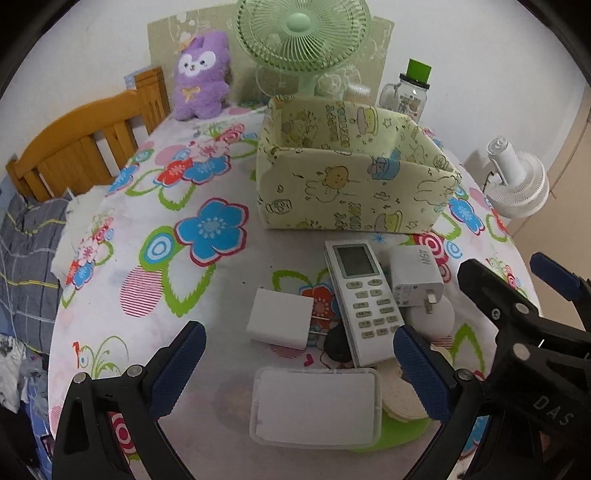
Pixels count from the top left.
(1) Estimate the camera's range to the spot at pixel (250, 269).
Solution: 21.1 centimetres.
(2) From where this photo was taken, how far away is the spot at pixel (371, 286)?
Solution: 18.0 centimetres.
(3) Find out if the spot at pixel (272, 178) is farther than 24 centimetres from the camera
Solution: No.
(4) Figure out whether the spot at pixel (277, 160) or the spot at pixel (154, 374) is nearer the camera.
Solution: The spot at pixel (154, 374).
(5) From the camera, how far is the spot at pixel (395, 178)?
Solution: 17.1 centimetres.
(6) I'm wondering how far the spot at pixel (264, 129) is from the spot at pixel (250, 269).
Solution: 12.9 centimetres.
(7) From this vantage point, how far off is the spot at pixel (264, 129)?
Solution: 17.3 centimetres.
